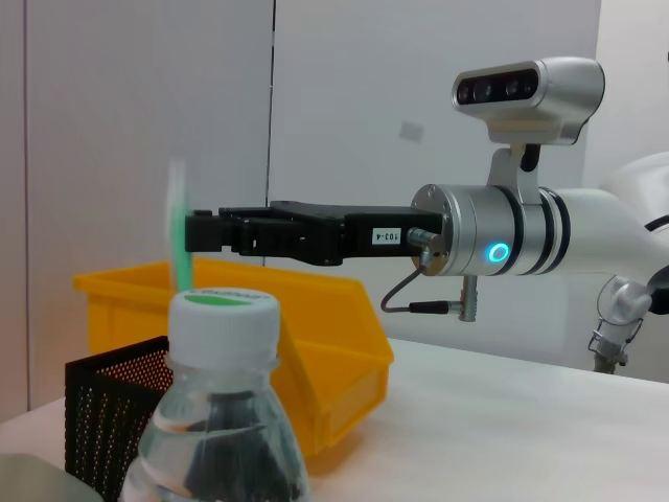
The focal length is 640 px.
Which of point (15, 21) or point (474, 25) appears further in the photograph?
point (474, 25)

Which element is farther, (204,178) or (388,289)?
(388,289)

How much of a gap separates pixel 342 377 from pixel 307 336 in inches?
1.96

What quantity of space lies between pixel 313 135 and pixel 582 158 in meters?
0.339

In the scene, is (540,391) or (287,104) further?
(287,104)

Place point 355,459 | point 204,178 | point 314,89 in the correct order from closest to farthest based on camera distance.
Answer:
point 355,459 < point 204,178 < point 314,89

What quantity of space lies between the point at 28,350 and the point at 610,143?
217.4 centimetres

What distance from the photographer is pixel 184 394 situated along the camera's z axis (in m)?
0.183

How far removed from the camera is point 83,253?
57.6cm

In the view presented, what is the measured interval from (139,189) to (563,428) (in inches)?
18.07

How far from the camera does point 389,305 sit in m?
0.855

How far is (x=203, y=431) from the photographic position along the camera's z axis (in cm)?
17.9

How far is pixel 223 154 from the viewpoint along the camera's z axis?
2.538 feet

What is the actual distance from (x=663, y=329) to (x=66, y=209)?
2.162 m

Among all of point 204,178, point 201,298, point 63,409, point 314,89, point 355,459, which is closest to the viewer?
point 201,298

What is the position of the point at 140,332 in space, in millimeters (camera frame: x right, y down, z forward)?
(-140, 59, 481)

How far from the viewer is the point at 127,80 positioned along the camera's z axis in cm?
60.9

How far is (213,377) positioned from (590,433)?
48.3cm

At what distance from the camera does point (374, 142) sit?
32.78 inches

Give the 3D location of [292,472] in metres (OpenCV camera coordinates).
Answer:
(-0.011, 0.065, 0.192)

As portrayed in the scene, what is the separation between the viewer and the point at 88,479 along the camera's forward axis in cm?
33.0

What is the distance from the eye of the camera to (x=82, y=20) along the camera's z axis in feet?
1.807

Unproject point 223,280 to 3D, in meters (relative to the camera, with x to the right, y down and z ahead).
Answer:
(-0.097, 0.025, 0.595)
